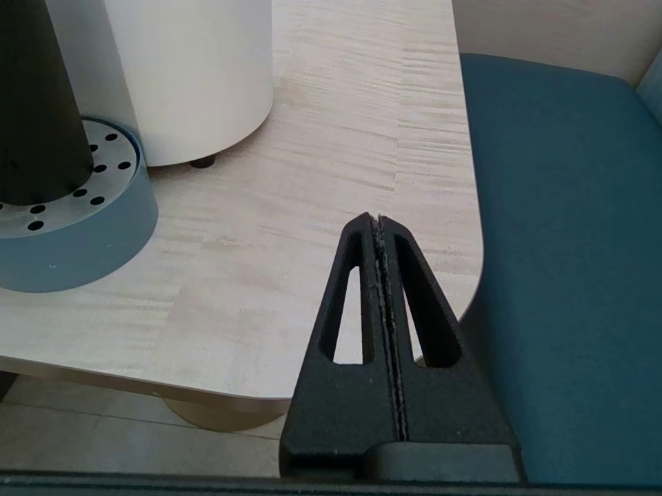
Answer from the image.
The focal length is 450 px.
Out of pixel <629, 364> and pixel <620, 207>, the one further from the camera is pixel <620, 207>.
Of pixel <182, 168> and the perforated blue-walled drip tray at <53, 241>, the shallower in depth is the perforated blue-walled drip tray at <53, 241>.
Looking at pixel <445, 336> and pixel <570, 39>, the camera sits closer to pixel <445, 336>.
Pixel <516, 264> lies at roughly 67.8 cm from the camera.
